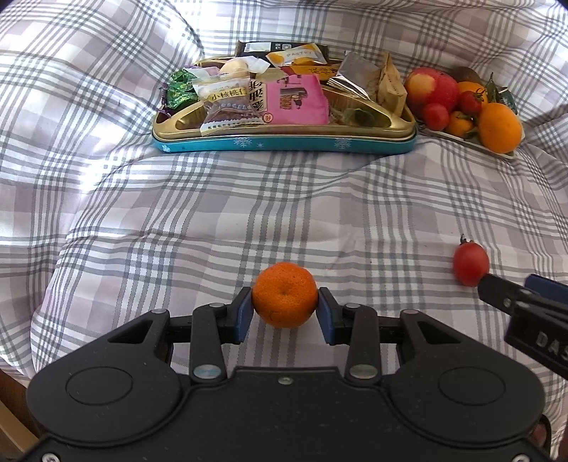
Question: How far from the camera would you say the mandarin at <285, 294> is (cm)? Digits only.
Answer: 13.6

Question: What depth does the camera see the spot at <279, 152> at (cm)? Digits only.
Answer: 26.3

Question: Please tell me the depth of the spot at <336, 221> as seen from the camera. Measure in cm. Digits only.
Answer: 21.5

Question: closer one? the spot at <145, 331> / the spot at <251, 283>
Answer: spot at <145, 331>

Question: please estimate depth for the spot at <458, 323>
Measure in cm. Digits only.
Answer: 16.7

